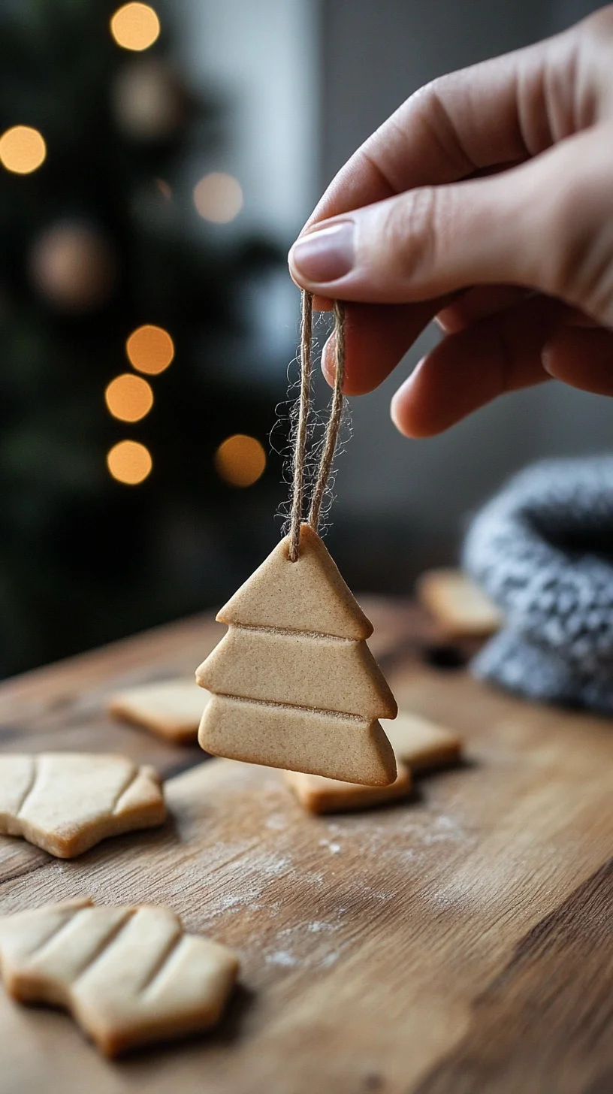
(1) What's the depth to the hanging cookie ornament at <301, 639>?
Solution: 12.0 inches
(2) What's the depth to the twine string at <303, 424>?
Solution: 11.7 inches
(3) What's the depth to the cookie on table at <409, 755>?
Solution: 14.5 inches
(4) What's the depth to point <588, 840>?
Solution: 13.2 inches
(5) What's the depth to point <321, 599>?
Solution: 11.9 inches
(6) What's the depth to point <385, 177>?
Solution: 13.0 inches
